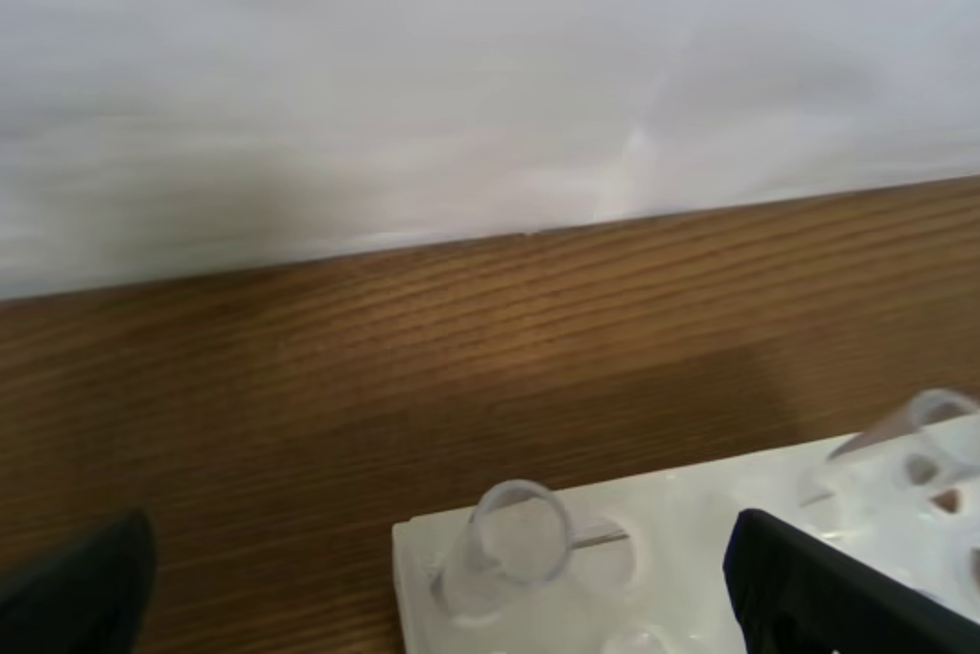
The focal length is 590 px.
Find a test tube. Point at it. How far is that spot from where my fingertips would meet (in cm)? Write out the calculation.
Where the fingertips would meet: at (438, 546), depth ≈ 9.7 cm
Test tube: at (510, 553), depth ≈ 12.9 cm
Forward = object depth − fingertip depth = 12.9 − 9.7 = 3.2 cm
Right of the fingertips ≈ 1.6 cm
Down from the fingertips ≈ 1.4 cm
Total distance = √(forward² + right² + down²) = √(3.2² + 1.6² + 1.4²) = 3.8 cm
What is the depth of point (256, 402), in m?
0.24
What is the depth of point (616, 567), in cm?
13.0
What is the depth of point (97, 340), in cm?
24.7
